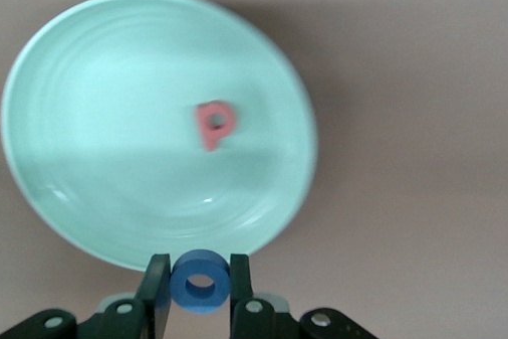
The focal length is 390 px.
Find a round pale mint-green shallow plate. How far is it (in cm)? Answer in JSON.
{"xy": [109, 160], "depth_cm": 27.3}
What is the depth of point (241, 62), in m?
0.238
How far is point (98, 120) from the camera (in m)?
0.262
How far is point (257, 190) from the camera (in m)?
0.272
